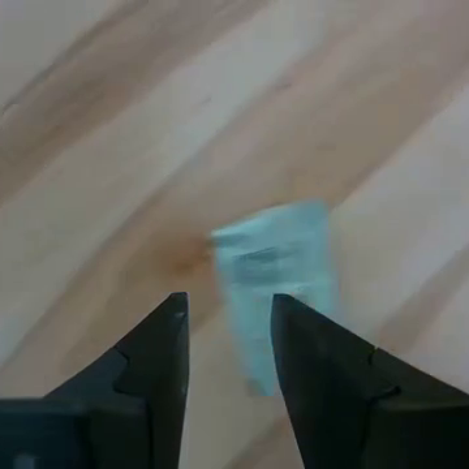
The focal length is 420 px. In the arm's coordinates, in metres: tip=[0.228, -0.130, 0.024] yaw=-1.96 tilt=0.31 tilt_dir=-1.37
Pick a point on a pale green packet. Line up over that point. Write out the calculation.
Pale green packet: at (272, 246)
Going straight down, the gripper lands at: (208, 287)
Offset right in the image ~ 0.020 m
Offset up in the image ~ 0.012 m
Image right, in the arm's axes = (cos(yaw), sin(yaw)) = (cos(-1.96), sin(-1.96)) = (-0.379, -0.925)
Image up, in the arm's axes = (-sin(yaw), cos(yaw)) = (0.925, -0.379)
Move = offset right * image right + offset up * image up = 0.020 * (-0.379, -0.925) + 0.012 * (0.925, -0.379) = (0.004, -0.023) m
New position = tip + move = (0.228, -0.130) + (0.004, -0.023) = (0.232, -0.153) m
Length of the move = sqrt(0.004**2 + (-0.023)**2) = 0.023 m
Lined up before moving (within 0.02 m)? 0.023 >= 0.02, so no
